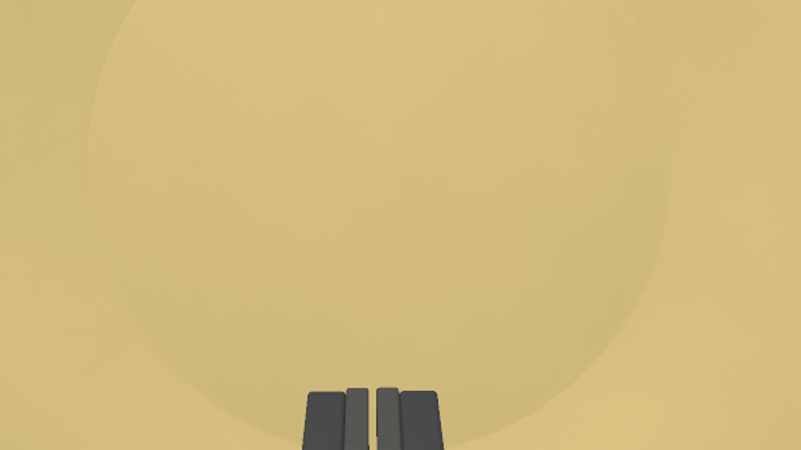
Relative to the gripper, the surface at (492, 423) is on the right.
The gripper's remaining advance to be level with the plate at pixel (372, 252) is 0.124 m.
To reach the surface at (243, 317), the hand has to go left.
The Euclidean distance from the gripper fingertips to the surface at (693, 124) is 0.151 m.
